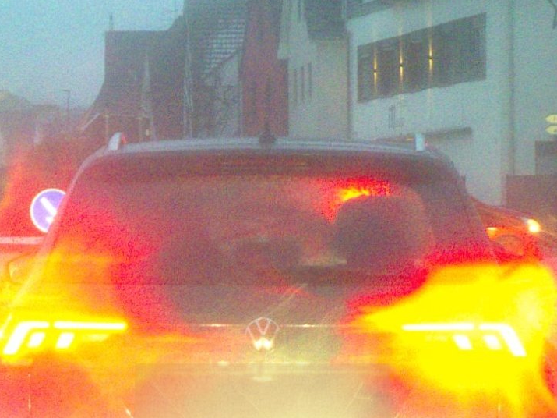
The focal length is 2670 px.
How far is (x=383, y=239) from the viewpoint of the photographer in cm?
777

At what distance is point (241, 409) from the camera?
764cm

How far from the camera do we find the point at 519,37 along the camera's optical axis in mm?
69284

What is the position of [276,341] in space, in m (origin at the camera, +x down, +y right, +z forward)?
(0.38, 0.00, 7.68)

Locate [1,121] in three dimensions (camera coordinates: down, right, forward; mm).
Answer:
(-839, -2671, 25751)

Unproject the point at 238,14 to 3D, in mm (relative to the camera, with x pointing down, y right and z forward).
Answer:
(-559, -116, 7746)

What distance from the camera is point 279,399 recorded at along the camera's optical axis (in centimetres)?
766

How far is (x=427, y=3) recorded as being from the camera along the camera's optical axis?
7723 cm

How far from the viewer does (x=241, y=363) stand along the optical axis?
7.70m

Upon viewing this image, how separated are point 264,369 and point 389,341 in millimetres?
368

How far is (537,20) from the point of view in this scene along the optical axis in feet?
227

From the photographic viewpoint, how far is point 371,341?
25.2 feet

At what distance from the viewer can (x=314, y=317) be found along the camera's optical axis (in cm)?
773
